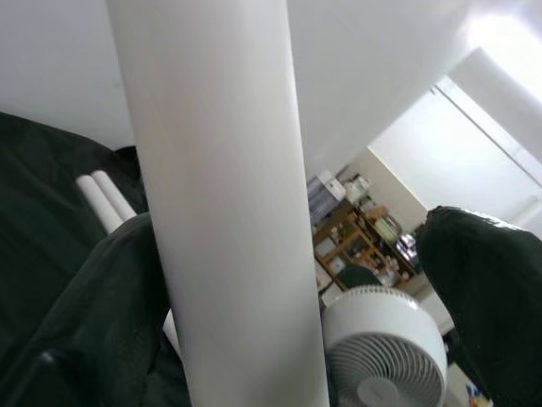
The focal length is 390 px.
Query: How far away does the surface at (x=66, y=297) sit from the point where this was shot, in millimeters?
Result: I'd estimate 64 millimeters.
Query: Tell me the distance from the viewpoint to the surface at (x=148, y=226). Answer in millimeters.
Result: Somewhere near 84 millimeters.
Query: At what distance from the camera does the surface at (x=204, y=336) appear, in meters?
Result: Close to 0.078 meters.
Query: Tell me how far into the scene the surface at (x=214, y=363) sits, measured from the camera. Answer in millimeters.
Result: Roughly 79 millimeters from the viewpoint.
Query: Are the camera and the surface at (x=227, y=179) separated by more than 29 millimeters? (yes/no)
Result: Yes.
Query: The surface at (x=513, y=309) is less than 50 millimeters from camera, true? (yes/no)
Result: No.
